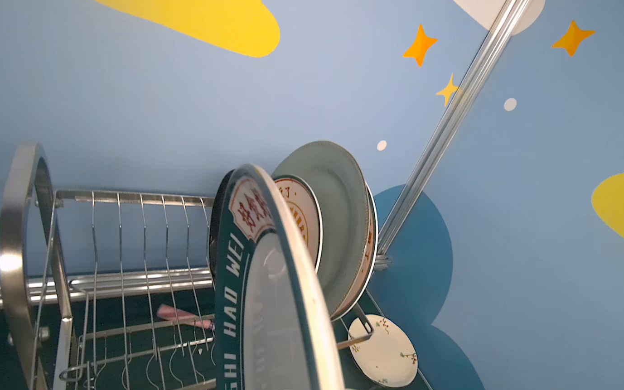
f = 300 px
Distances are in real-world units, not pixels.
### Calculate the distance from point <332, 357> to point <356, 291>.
0.261m

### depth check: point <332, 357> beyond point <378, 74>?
nope

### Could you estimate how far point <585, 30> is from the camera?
0.553m

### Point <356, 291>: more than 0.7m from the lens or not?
nope

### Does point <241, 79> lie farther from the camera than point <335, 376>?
yep

